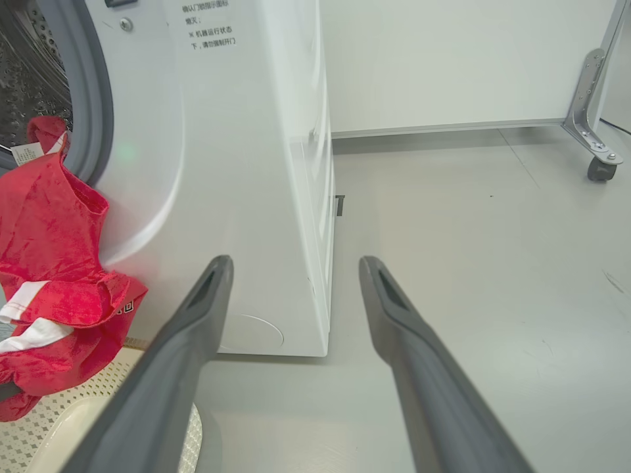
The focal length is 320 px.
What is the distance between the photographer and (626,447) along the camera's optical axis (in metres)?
0.339

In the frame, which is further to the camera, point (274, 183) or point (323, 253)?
point (323, 253)

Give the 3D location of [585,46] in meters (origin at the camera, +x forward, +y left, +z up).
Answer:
(0.691, -0.524, 0.370)

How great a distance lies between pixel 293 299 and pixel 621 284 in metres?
0.499

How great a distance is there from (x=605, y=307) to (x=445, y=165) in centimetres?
43.7

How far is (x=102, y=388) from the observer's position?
38.1 cm

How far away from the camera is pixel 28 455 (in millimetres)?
340

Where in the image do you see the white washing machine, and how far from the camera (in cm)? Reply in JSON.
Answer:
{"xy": [244, 165], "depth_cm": 24.0}

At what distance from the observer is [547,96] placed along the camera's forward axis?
75.4cm

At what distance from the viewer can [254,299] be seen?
0.341m

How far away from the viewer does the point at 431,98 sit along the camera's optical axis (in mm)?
768

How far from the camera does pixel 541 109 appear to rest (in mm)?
771

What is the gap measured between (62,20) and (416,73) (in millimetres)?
689

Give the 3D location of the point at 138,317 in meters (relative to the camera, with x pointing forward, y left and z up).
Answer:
(0.377, 0.221, -0.101)

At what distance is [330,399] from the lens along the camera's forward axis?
0.404 meters

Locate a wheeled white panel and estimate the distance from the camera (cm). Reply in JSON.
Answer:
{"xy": [454, 60], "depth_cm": 71.8}

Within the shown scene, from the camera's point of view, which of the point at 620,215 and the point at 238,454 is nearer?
the point at 238,454

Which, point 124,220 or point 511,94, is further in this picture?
point 511,94

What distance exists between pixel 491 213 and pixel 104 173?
647 mm
